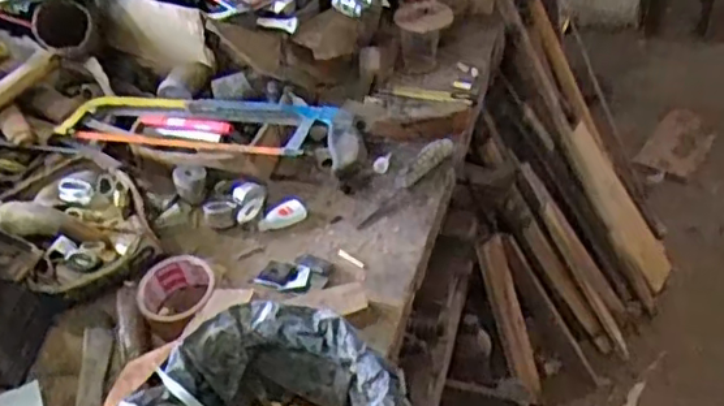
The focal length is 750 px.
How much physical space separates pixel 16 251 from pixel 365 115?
47.3cm

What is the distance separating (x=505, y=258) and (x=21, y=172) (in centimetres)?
88.3

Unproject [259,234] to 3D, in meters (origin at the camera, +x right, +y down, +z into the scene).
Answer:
(-0.127, 0.040, 0.935)

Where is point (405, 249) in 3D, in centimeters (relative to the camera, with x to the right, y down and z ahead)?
(5.2, 5.5, 90.2)

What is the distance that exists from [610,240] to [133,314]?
1170mm

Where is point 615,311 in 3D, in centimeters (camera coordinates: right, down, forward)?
(53.2, 22.8, 158.1)

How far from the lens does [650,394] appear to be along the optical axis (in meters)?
1.568

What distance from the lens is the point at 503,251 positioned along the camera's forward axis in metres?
1.471

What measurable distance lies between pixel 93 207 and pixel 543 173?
0.958m

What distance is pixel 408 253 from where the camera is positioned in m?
0.895

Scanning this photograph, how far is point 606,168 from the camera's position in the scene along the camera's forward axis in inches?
69.32

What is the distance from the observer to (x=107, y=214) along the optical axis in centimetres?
95.1

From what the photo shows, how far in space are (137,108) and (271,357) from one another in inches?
28.14

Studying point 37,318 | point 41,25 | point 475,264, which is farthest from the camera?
point 475,264

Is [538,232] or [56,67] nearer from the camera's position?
[56,67]

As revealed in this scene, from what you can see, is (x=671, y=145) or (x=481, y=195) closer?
(x=481, y=195)

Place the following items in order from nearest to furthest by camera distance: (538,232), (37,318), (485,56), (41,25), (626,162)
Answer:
(37,318) → (41,25) → (485,56) → (538,232) → (626,162)

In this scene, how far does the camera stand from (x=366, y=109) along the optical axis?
1.051 meters

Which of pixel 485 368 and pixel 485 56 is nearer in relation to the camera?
pixel 485 56

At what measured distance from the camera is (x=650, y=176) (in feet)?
6.897

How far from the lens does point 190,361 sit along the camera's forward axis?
1.397ft

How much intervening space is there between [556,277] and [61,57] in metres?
1.030

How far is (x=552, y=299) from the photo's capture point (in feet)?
5.075
